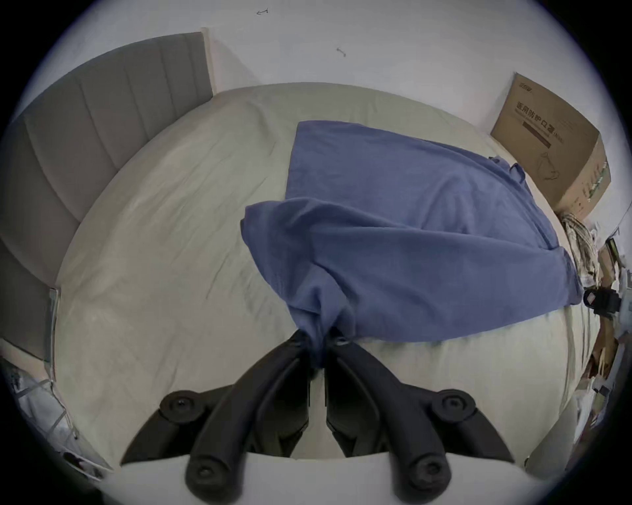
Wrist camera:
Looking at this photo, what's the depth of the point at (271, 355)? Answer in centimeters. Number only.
7.9
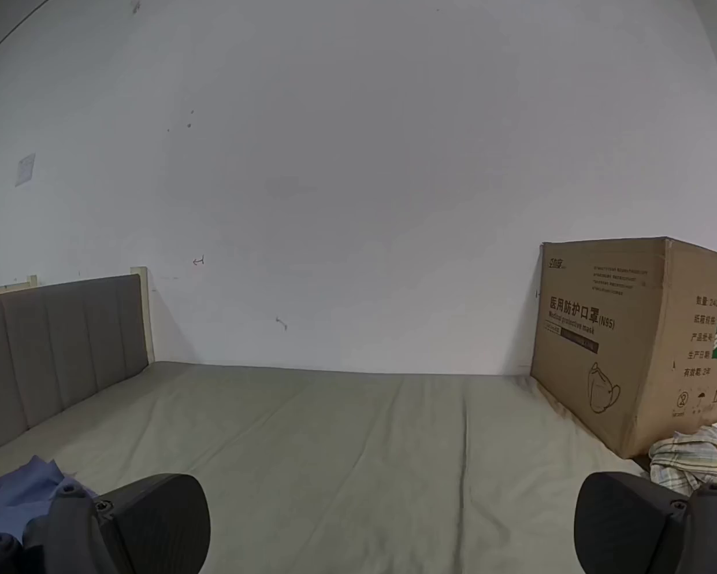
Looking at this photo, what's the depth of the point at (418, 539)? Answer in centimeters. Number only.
36.7
